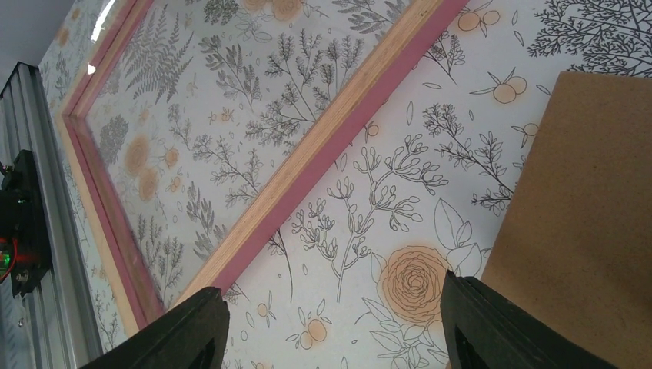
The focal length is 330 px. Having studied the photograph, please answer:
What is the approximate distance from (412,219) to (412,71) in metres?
0.09

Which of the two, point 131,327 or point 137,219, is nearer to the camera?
point 131,327

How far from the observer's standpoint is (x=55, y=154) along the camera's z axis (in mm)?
429

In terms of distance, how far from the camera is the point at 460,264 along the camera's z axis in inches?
6.23

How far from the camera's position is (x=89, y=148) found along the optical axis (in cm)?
37.1

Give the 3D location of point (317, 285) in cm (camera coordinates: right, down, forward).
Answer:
(-0.6, 5.8, 19.6)

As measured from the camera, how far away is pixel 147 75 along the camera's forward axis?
341 millimetres

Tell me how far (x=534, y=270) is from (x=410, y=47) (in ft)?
0.41

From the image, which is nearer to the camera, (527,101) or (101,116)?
(527,101)

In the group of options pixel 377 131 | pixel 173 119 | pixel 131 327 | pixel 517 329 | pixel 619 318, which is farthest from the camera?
pixel 173 119

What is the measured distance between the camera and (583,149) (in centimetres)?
13.9

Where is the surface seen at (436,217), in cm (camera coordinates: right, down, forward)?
(5.5, 1.5, 16.8)

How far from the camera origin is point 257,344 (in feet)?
0.69

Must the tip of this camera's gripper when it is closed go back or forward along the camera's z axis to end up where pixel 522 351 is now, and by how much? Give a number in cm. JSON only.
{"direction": "back", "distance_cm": 4.0}

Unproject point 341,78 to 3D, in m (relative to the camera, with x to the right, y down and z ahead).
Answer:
(0.009, -0.071, 0.213)

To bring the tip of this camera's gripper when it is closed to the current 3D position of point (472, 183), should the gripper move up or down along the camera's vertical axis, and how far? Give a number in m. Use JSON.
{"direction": "up", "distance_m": 0.036}

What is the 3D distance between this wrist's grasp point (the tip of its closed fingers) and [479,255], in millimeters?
92

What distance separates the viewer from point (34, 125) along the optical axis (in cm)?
46.9

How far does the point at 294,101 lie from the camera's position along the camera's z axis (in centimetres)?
23.1

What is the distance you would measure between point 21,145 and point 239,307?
19.33 inches

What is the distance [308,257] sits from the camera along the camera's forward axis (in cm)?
20.2

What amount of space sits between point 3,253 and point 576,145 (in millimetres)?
562

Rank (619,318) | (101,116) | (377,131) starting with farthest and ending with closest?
(101,116) > (377,131) > (619,318)

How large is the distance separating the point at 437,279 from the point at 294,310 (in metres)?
0.09

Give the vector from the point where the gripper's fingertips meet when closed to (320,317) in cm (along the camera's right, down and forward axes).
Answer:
(-0.6, 4.1, 9.6)

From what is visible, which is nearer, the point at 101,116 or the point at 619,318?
the point at 619,318

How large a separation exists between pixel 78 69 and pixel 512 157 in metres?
0.53
